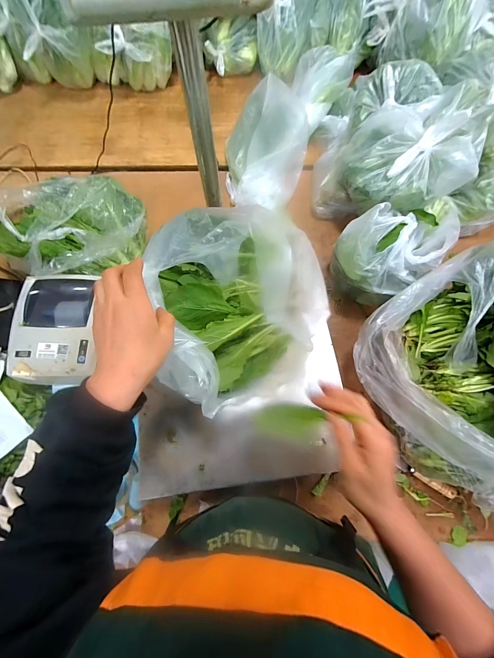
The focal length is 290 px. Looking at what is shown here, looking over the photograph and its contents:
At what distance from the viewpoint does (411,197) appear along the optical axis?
64.5 centimetres

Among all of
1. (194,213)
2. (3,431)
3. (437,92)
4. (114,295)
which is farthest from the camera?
(437,92)

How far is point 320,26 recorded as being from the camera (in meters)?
0.920

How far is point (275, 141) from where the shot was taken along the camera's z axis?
73.0 centimetres

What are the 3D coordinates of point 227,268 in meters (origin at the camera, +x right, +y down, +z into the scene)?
(-0.030, -0.096, 0.457)

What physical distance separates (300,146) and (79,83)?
71.9 cm

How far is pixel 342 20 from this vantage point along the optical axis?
36.02 inches

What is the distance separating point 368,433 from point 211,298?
0.976 feet

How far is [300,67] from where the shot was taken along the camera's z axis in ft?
2.777

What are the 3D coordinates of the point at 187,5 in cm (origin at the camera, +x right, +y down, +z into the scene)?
(-5.8, -31.3, 27.9)

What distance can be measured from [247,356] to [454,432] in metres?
0.356

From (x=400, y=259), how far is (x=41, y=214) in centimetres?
76.2

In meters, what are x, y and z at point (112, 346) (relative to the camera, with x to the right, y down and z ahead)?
(-0.148, 0.019, 0.319)

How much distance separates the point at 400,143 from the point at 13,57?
1.085 m

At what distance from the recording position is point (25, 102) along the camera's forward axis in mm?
873

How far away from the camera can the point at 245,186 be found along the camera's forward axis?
74.2cm

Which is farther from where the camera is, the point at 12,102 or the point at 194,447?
the point at 12,102

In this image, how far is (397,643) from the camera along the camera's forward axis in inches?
7.39

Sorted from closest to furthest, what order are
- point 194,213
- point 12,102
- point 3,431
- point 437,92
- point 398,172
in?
point 194,213
point 3,431
point 398,172
point 437,92
point 12,102

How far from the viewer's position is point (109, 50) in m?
0.804

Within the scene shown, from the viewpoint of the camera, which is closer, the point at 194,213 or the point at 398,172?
the point at 194,213

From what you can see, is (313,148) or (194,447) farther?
(313,148)

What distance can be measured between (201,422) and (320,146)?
2.877 ft
